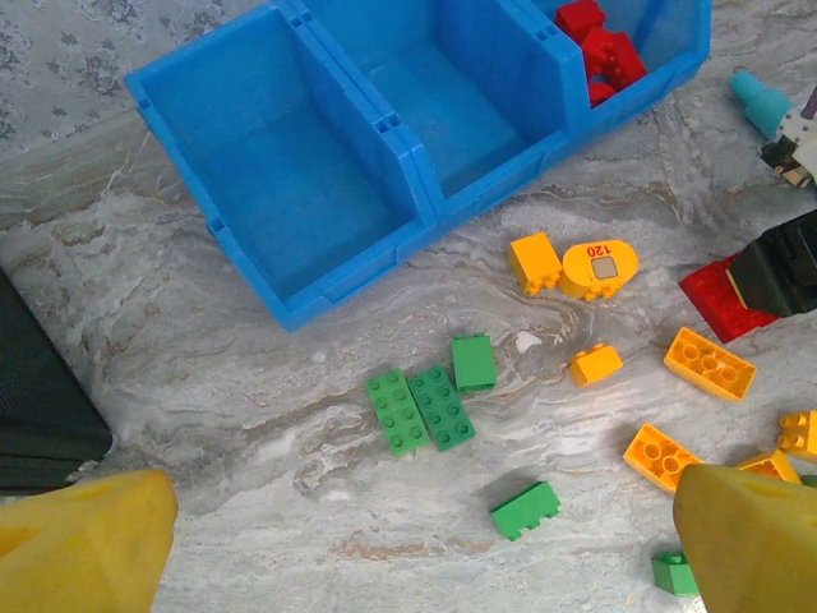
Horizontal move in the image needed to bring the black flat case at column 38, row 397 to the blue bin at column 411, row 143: right.
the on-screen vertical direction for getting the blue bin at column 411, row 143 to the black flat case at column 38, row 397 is down
